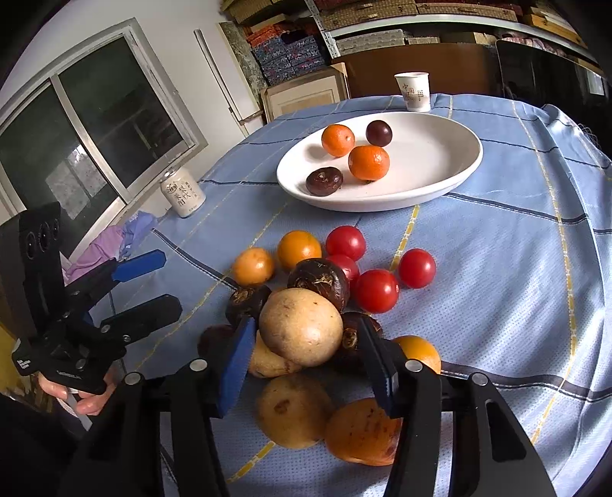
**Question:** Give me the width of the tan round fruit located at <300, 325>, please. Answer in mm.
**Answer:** Just about 43mm.

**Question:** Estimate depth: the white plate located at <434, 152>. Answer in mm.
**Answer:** 247mm.

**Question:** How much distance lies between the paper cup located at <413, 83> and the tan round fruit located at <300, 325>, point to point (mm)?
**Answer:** Roughly 480mm.

